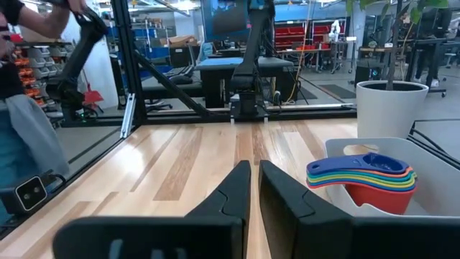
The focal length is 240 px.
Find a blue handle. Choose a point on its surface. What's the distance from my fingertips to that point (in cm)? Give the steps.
Where the fingertips would meet: pixel (256, 171), depth ≈ 10.9 cm
Blue handle: pixel (372, 162), depth ≈ 33.2 cm
Forward = object depth - fingertip depth = 33.2 - 10.9 = 22.3 cm
Right of the fingertips ≈ 18.7 cm
Down from the fingertips ≈ 2.5 cm
Distance = √(forward² + right² + down²) = √(22.3² + 18.7² + 2.5²) = 29.2 cm
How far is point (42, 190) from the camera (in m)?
0.392
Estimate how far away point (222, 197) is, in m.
0.070
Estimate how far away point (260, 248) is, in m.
0.284
